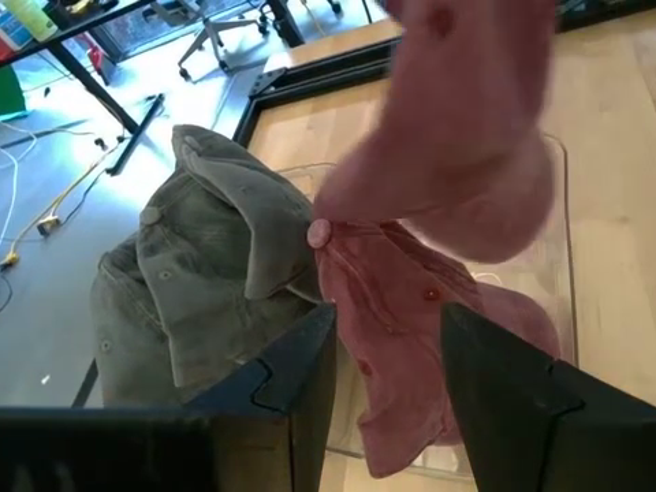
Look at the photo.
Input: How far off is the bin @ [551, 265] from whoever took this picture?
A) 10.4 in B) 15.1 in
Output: B
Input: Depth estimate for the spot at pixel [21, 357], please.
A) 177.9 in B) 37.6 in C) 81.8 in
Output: C
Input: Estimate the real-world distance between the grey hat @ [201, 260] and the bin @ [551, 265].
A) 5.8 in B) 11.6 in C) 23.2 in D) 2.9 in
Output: B
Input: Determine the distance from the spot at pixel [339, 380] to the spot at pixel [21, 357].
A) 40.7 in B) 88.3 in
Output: B
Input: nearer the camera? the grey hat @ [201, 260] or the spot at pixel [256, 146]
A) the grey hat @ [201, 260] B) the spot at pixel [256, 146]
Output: A
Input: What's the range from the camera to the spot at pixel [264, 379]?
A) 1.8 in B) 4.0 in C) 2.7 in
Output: C
